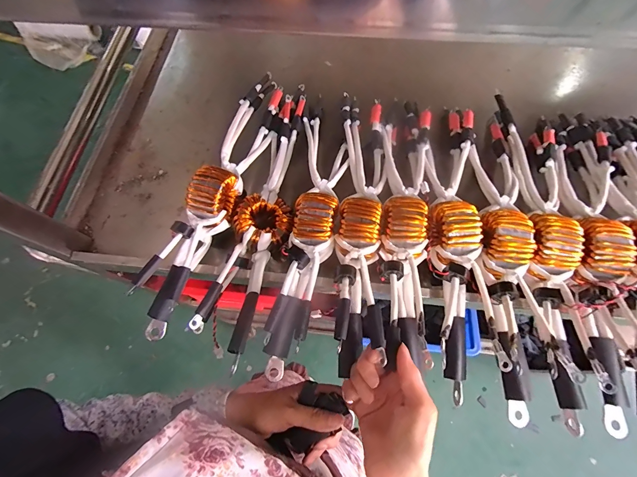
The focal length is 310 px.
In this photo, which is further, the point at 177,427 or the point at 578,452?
the point at 578,452

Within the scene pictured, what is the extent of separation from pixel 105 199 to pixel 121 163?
68 mm

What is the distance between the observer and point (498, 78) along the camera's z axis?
58.3 cm

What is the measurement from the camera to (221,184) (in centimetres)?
39.2

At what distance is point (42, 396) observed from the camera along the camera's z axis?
30.4 centimetres

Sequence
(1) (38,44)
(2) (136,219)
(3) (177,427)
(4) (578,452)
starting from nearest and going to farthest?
(3) (177,427), (2) (136,219), (4) (578,452), (1) (38,44)

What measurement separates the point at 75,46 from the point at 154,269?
2181mm

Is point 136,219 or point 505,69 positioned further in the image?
point 505,69

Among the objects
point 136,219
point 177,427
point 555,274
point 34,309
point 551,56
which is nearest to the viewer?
point 177,427

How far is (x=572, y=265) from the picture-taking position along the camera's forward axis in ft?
1.144

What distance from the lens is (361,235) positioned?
0.363 m

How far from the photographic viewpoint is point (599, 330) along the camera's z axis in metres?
0.344

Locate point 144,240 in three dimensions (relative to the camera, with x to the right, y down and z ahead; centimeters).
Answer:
(-26.9, 0.3, 47.9)

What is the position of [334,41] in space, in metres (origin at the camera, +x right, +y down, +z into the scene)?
(0.028, -0.361, 0.568)

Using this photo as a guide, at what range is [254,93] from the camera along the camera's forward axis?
0.502 m

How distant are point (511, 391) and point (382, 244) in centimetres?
20.3

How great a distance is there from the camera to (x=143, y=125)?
0.542 meters

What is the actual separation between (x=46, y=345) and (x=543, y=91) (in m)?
1.834

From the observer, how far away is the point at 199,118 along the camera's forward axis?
53.6 cm

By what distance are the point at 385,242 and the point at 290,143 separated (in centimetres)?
21.6

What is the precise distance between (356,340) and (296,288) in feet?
0.299

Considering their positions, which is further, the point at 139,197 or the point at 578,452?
the point at 578,452

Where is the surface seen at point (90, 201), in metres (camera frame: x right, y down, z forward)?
(-0.354, -0.058, 0.482)
